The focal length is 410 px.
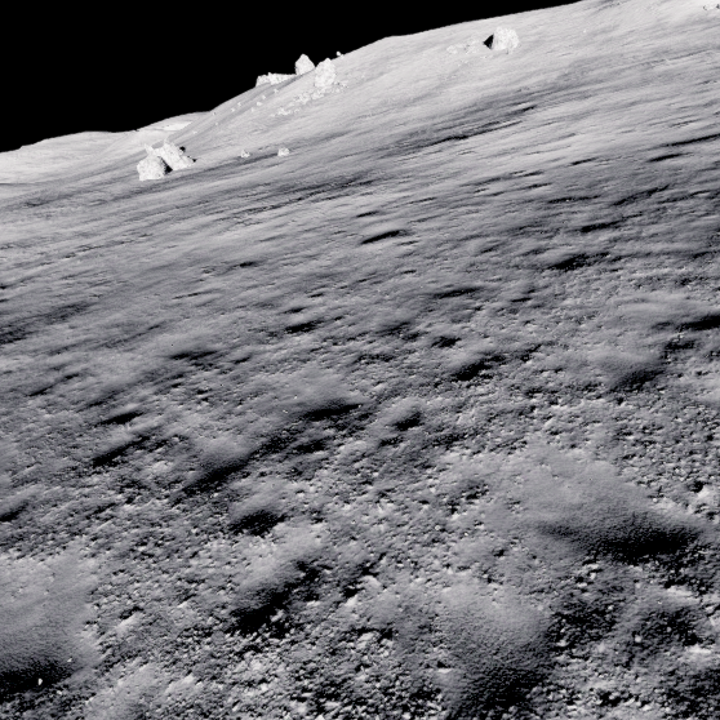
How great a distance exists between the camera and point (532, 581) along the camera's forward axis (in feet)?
12.0

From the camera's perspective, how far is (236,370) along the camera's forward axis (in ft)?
26.4

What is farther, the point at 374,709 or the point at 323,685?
the point at 323,685

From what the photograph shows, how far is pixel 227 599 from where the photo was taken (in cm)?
422

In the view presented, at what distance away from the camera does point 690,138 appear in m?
14.3

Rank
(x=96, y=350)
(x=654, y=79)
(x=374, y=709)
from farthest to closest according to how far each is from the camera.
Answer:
(x=654, y=79)
(x=96, y=350)
(x=374, y=709)

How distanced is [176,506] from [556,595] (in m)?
4.49

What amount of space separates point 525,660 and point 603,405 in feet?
10.3

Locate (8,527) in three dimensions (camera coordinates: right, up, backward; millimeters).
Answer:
(-4822, -2291, -5898)

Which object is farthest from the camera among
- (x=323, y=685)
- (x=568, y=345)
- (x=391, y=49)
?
(x=391, y=49)

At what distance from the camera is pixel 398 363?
22.9 ft

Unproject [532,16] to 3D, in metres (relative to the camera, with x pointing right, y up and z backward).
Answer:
(24.43, 48.69, -56.66)

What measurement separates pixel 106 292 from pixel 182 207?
14.2 m

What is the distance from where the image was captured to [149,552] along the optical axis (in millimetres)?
4940

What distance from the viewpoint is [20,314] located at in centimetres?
1505

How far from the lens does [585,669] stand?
10.0ft

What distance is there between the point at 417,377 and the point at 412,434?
126 cm

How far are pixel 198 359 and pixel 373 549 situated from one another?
6.10 m

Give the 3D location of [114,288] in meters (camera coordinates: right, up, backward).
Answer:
(-8.79, 2.58, -15.08)

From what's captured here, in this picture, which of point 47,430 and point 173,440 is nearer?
point 173,440

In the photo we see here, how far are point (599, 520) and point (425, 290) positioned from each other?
604cm

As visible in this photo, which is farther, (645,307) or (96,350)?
(96,350)

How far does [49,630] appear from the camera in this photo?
4430 mm
